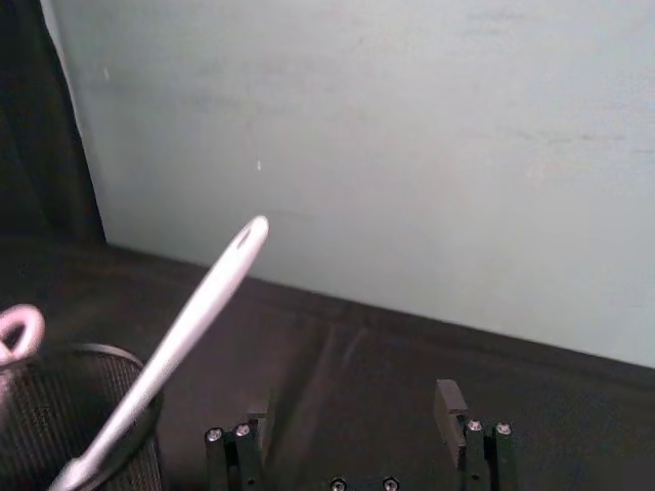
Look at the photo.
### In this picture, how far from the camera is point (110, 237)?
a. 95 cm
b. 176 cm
a. 95 cm

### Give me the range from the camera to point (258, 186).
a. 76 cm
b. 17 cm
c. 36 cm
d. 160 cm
a. 76 cm

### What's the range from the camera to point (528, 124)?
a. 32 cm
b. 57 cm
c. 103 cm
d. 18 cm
b. 57 cm

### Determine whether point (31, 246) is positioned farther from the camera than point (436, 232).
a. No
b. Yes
a. No

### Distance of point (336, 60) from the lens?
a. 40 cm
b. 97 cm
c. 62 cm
c. 62 cm

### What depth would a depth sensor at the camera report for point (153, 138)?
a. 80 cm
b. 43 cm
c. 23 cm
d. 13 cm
a. 80 cm

